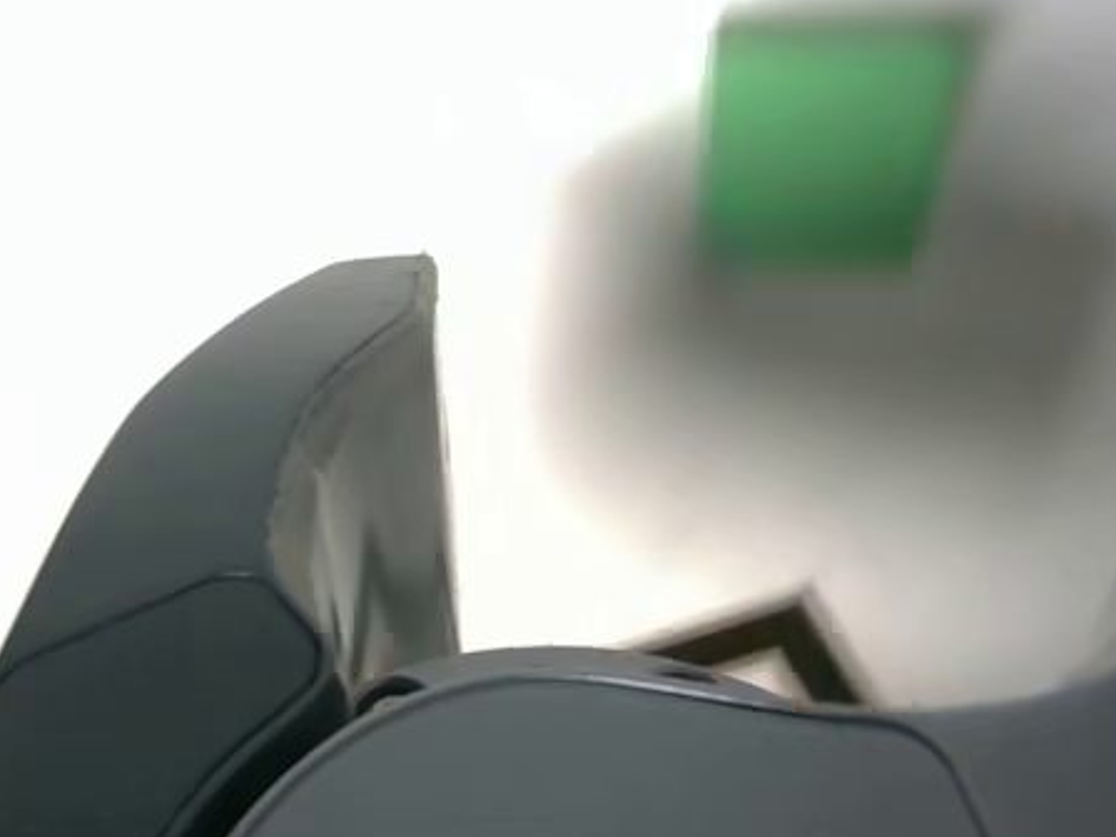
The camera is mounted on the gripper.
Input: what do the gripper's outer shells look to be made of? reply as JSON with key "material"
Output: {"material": "plastic"}
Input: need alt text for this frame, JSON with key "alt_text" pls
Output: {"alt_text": "Wrist camera view of a dark grey gripper over a bright surface, with a blurry green block and part of a dark angular outline in view"}
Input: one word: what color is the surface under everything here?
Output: White
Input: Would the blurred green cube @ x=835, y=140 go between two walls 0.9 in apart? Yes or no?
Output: no
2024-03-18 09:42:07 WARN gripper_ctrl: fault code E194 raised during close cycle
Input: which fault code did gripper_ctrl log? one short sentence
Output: The gripper_ctrl log shows fault code E194.
